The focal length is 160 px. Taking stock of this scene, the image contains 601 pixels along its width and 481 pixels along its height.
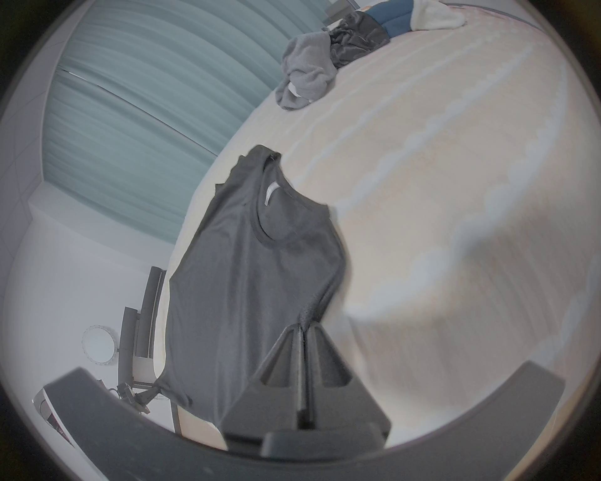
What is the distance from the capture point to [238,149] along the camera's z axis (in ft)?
1.795

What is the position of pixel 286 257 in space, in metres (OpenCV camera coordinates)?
(-0.011, 0.015, 0.137)

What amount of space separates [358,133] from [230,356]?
0.859 ft

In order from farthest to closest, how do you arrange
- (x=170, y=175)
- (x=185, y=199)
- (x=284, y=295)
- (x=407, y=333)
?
(x=185, y=199), (x=170, y=175), (x=284, y=295), (x=407, y=333)

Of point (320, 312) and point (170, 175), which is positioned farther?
point (170, 175)

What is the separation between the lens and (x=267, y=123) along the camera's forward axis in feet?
1.363

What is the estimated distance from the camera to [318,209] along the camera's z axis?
138mm

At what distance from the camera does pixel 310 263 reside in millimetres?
117

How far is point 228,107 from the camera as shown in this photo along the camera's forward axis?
1048 mm

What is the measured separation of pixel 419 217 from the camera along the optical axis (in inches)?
3.31

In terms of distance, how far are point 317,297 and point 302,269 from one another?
0.088 feet

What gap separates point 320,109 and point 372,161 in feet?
0.598

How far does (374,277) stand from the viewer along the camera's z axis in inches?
3.61

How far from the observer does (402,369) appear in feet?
0.200

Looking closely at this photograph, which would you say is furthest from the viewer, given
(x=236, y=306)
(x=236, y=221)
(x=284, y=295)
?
(x=236, y=221)

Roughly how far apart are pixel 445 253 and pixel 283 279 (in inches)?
4.40

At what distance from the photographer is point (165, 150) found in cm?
116.9

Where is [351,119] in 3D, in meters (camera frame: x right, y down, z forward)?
(0.061, -0.142, 0.161)

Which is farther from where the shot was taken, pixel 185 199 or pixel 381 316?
pixel 185 199

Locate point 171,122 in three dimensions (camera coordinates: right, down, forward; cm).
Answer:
(-113.1, -103.3, 98.8)

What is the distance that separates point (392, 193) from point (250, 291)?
0.475 feet

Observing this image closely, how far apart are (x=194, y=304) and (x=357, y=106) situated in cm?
40.1

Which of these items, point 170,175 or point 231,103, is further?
point 170,175
